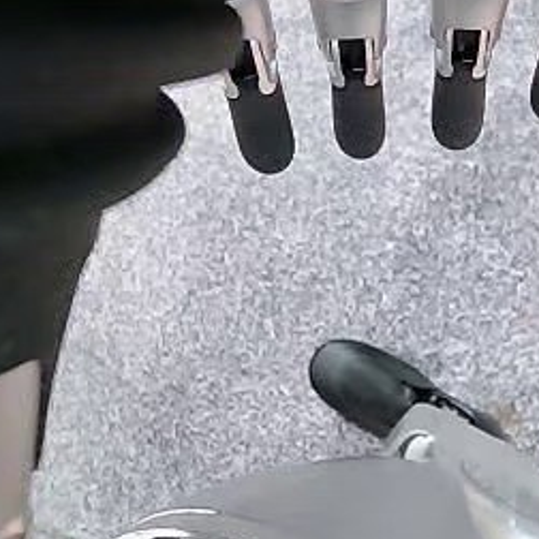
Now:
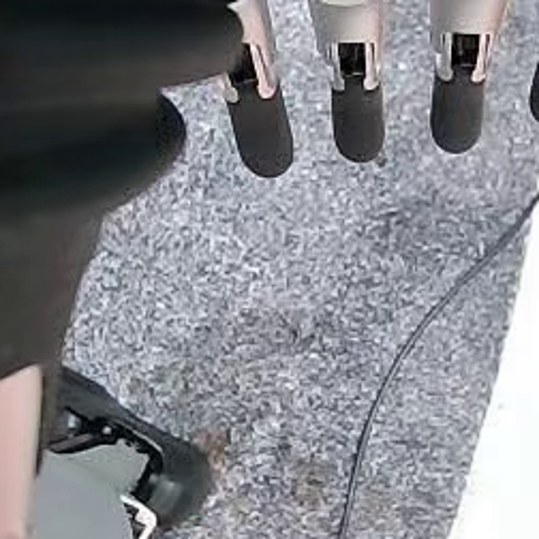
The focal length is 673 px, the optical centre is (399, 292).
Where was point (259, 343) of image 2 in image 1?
[530, 332]
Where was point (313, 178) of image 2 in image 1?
out of view
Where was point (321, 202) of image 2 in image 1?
out of view
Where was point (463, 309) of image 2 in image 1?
out of view
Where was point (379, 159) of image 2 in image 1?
out of view
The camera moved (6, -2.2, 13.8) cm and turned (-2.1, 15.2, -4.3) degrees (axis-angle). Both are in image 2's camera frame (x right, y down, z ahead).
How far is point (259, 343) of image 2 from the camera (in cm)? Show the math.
Match in image 1: (530, 332)
Lens distortion: small
Without the rotation = (530, 332) rotated by (2.1, -15.2, 4.3) degrees = (347, 310)
Parallax in x = 347 − 259 = 88 px
Pixels from centre = 347 − 399 = -52 px
Depth = (focal length × move right − pixels from centre × move ahead) ÷ parallax = (673 × 6 − (-52) × 13.8) ÷ 88 = (4038 − (-717.6)) ÷ 88 = 4755.6 ÷ 88 = 54.0 cm
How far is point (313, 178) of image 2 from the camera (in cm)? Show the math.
Match in image 1: out of view, so can't triangulate
Estimated depth ≈ 57.4 cm
